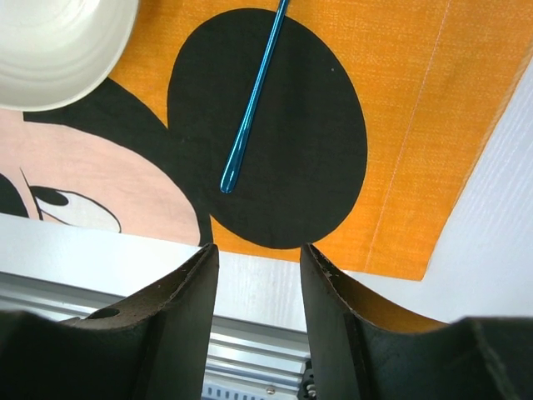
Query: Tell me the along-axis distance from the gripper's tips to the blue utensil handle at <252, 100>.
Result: 10.1 cm forward.
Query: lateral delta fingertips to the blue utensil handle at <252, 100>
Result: Best guess: 0.5 cm to the left.
